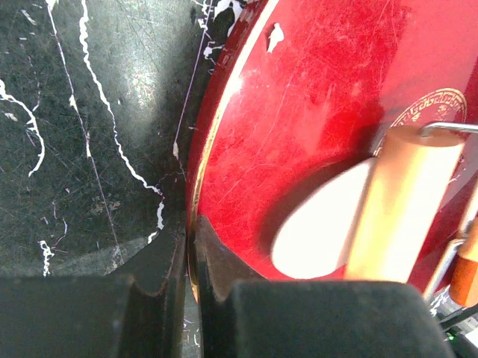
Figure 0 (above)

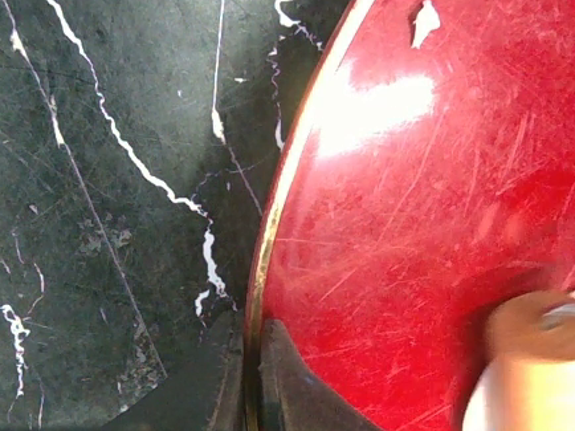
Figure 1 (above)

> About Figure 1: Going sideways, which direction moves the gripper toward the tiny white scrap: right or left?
right
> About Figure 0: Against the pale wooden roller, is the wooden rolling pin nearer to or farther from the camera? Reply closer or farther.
farther
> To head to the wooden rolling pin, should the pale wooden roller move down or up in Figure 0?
down
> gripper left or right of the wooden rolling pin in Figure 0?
left
